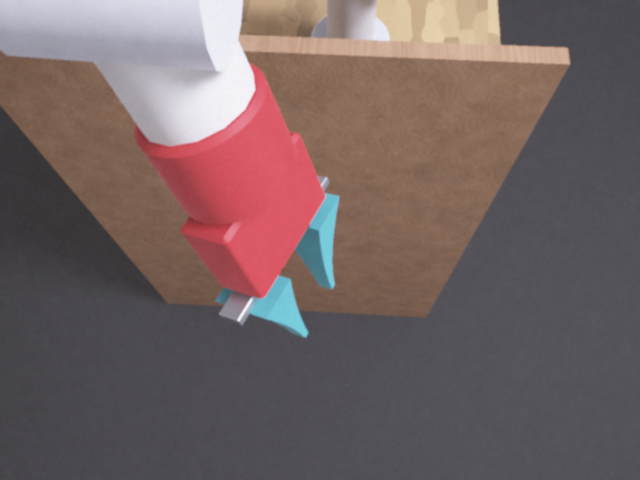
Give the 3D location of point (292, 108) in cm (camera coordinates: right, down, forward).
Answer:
(-3.1, -14.7, 66.8)

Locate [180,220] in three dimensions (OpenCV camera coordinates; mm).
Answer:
(-228, -32, 972)

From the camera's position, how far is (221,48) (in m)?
0.236

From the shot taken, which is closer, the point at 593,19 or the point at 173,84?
the point at 173,84

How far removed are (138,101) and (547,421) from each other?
1.293 meters

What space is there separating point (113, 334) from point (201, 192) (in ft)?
4.002

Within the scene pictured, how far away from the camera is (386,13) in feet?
2.704

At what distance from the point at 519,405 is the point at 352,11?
989mm

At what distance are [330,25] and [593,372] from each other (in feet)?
3.413

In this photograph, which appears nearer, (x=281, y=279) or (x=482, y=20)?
(x=281, y=279)

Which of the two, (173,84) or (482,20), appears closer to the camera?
(173,84)

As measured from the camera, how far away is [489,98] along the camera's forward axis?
0.630m

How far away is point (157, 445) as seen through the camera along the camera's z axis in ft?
4.271

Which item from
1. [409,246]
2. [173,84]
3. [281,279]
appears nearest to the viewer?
[173,84]

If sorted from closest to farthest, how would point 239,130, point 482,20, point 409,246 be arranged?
point 239,130 → point 482,20 → point 409,246

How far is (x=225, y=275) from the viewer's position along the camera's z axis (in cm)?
33.6

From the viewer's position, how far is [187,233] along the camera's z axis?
0.313 m

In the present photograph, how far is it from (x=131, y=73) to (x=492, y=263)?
1.324 meters

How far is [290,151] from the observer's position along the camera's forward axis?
303 millimetres

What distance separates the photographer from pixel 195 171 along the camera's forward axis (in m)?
0.273

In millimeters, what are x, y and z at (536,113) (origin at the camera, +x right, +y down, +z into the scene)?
(236, -138, 649)

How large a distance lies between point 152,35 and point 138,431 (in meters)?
1.255

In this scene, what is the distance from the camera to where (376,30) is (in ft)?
2.520
